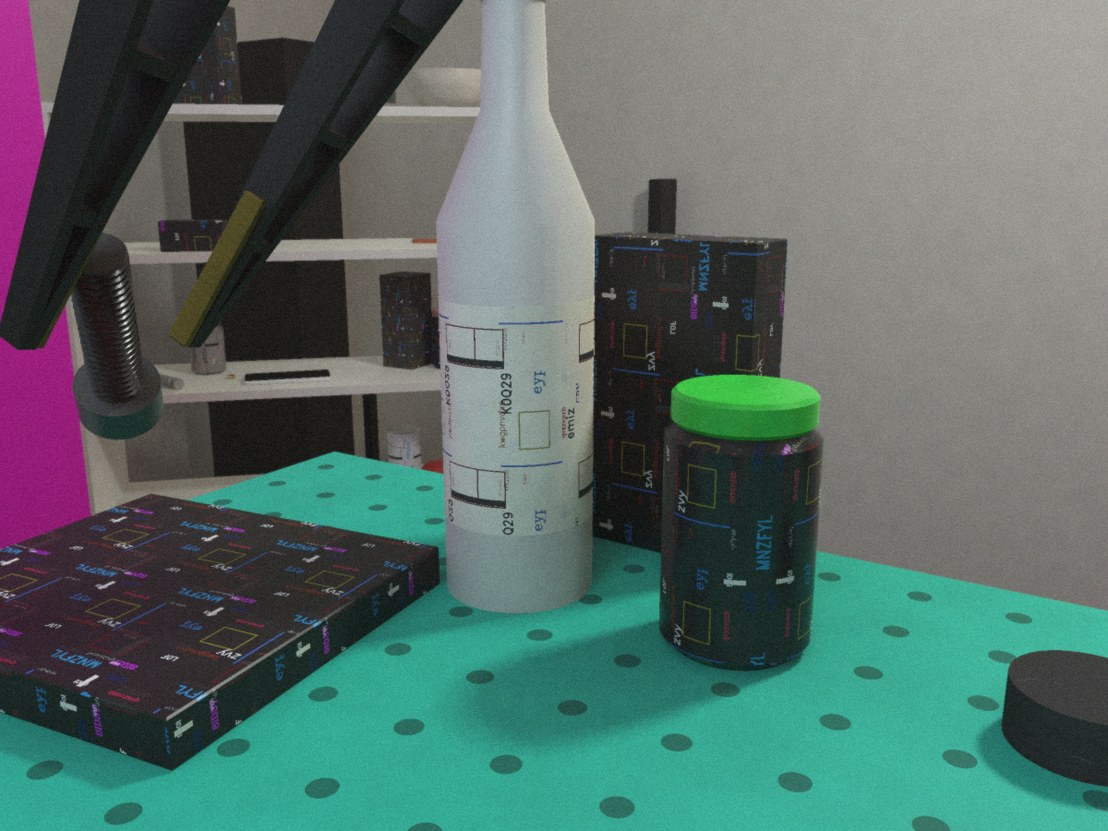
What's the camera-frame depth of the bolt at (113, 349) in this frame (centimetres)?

Estimated at 20.9 cm.

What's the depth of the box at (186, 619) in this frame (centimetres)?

Estimated at 42.9 cm.

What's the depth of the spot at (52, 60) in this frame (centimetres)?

Estimated at 270.5 cm.

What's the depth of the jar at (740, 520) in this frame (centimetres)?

Estimated at 40.5 cm.

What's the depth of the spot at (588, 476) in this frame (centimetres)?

Estimated at 49.2 cm.

